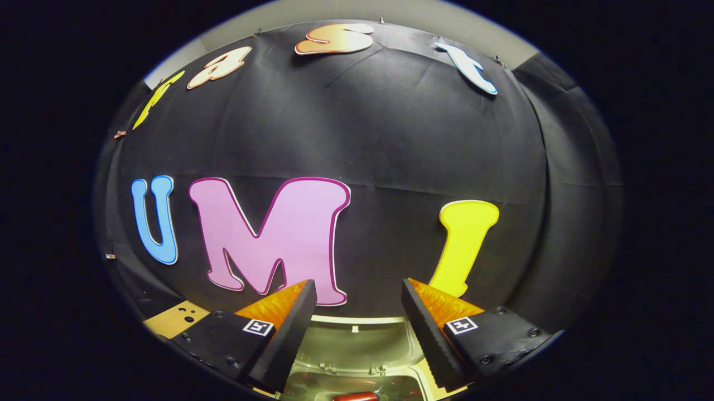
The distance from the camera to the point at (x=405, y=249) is 0.317 metres.
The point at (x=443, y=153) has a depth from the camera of 0.293 metres.
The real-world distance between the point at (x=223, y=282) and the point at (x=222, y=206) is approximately 0.223 metres.
